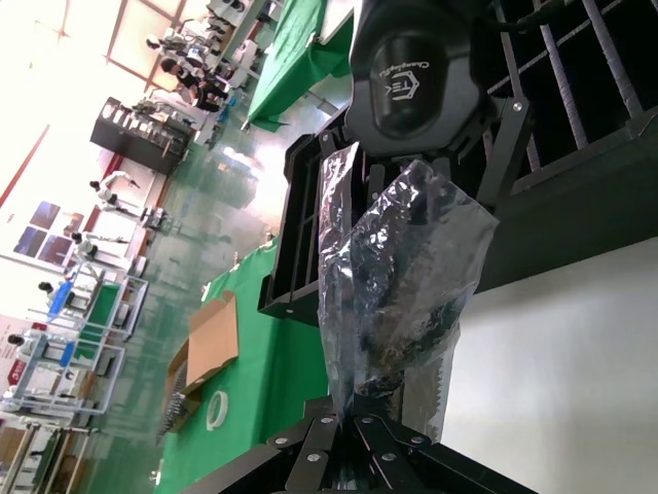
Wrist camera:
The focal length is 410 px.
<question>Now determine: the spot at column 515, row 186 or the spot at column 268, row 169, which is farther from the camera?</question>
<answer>spot at column 268, row 169</answer>
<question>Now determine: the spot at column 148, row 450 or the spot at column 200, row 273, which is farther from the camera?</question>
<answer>spot at column 200, row 273</answer>
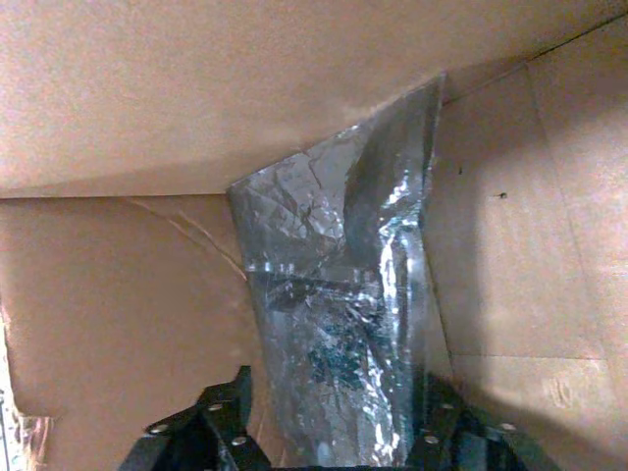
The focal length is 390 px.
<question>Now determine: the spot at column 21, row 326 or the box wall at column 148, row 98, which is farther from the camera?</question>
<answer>spot at column 21, row 326</answer>
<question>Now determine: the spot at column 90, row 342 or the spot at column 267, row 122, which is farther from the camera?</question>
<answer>spot at column 90, row 342</answer>
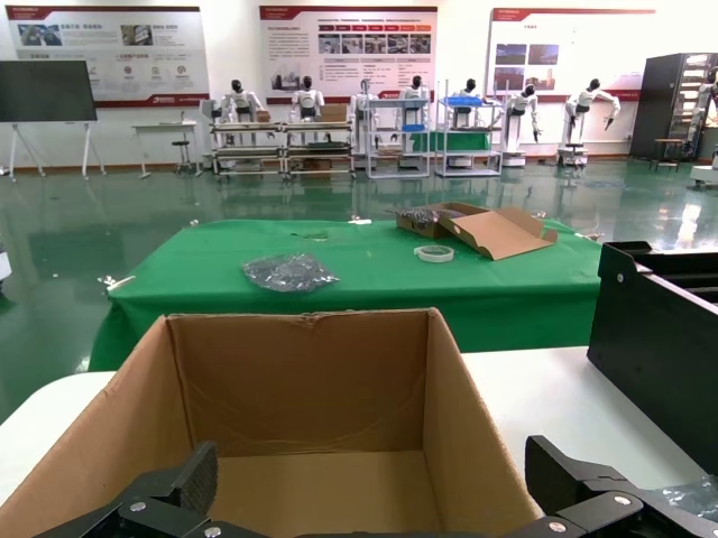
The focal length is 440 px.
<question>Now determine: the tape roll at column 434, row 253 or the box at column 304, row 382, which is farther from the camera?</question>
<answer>tape roll</answer>
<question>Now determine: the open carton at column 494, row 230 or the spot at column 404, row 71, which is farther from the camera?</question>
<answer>spot at column 404, row 71</answer>
